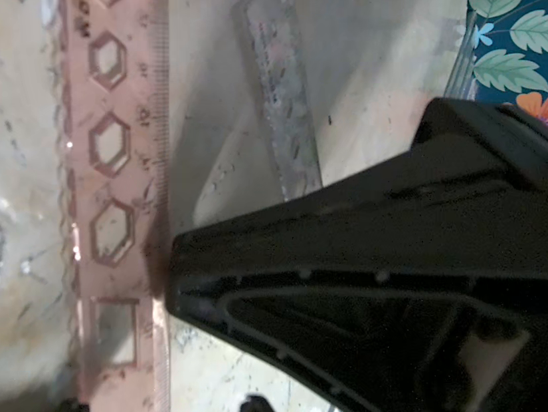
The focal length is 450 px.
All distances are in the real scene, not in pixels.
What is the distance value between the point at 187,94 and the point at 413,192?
0.05 meters

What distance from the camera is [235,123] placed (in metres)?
0.12

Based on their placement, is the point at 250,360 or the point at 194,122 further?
the point at 250,360

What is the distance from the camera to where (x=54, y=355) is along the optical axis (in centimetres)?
8.1

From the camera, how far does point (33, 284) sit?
0.242ft

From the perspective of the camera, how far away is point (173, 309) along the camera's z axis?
4.05 inches

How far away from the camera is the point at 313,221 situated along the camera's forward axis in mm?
102

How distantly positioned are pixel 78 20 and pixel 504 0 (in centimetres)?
57.6

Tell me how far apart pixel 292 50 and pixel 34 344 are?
0.11 m

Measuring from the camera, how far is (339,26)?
0.600ft

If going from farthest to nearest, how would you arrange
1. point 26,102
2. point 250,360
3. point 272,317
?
point 250,360
point 272,317
point 26,102

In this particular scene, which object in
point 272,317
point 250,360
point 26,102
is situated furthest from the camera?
point 250,360

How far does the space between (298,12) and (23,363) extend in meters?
0.12

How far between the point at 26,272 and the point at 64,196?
0.01m

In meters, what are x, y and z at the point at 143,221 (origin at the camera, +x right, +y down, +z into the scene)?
(-0.030, 0.003, 0.097)

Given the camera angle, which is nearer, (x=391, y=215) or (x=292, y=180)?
(x=391, y=215)

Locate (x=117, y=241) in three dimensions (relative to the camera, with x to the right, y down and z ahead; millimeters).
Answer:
(-34, 7, 91)

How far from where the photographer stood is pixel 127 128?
8.8 centimetres

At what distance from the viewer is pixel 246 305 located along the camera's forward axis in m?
0.11

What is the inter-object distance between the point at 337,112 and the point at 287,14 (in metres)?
0.06

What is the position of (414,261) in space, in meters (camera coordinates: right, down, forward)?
(0.025, 0.009, 0.094)

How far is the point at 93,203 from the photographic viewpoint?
0.08 m

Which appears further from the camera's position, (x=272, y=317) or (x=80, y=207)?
(x=272, y=317)
